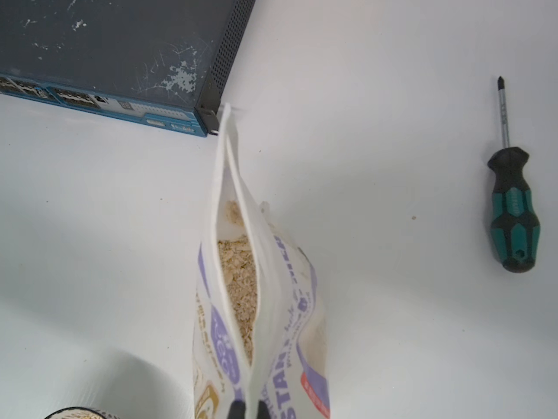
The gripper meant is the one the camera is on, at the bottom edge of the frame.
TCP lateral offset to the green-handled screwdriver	Right: 8.4 inches.
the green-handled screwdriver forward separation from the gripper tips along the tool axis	6.2 inches.
